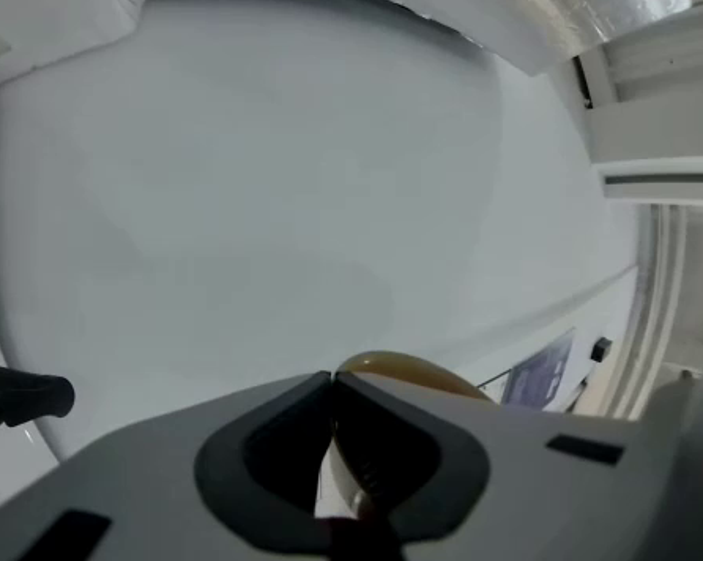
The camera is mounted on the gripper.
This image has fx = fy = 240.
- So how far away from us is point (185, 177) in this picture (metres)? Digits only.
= 0.216
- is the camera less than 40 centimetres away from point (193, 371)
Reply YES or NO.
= YES
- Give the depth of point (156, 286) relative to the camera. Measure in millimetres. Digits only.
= 230
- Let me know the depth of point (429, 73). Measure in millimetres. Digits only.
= 313
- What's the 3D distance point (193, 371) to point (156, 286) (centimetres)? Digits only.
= 12.4
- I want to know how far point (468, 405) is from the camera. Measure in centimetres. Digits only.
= 7.8
